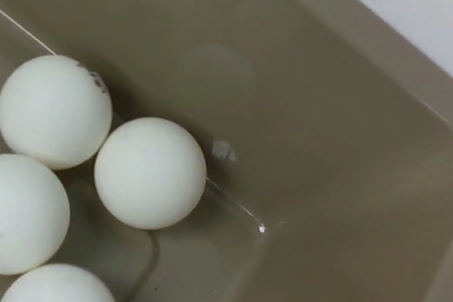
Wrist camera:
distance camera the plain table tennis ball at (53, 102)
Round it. The plain table tennis ball at (53, 102) sits 23 centimeters from the camera.
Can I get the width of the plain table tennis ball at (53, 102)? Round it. A gripper closing on the plain table tennis ball at (53, 102) needs an opening of about 4 centimeters.
